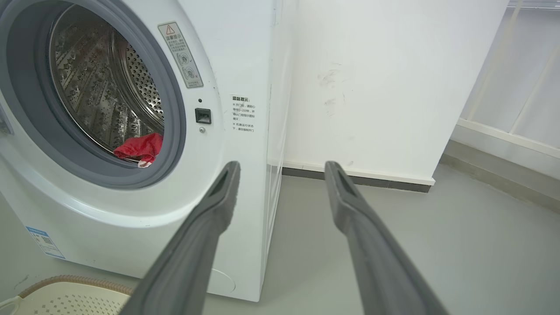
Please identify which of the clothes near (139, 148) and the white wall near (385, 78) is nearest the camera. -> The clothes is in front.
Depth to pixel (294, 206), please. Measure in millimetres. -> Its depth is about 849mm.
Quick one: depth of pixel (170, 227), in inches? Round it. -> Its depth is about 16in.
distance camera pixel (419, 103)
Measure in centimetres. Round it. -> Depth: 78cm.
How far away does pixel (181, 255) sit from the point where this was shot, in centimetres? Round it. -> 6cm or so.
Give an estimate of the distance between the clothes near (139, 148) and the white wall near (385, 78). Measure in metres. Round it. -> 0.79m
